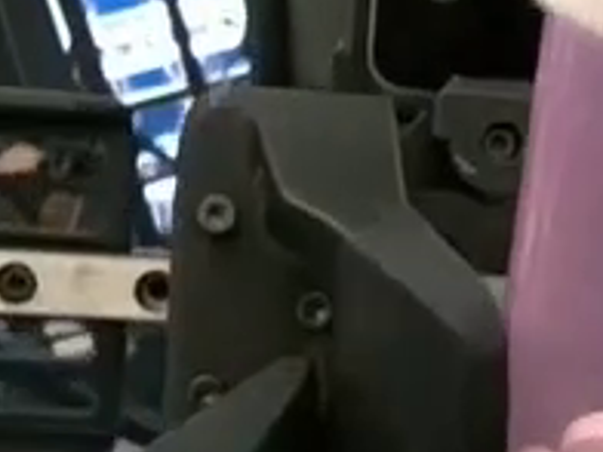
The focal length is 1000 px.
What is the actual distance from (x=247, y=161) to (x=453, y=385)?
54 mm

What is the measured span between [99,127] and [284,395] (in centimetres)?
8.1

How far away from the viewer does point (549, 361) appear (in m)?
0.077

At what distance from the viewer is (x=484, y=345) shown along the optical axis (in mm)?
85

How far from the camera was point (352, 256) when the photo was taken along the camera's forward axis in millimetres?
109

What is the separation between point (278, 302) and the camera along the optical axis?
13.1 centimetres

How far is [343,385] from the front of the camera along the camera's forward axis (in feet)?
0.355

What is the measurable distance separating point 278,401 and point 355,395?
0.014 m

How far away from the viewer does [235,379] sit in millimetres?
134

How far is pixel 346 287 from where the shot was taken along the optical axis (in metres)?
0.110

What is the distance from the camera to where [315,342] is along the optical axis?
128mm

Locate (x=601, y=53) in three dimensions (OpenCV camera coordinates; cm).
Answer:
(2.1, -1.2, 6.6)

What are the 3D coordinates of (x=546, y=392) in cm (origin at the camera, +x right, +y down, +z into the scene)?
(2.0, 1.3, 7.9)

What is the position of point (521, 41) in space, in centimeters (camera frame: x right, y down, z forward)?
(3.9, -3.3, 17.3)

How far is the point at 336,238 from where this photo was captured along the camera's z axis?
11.4 cm
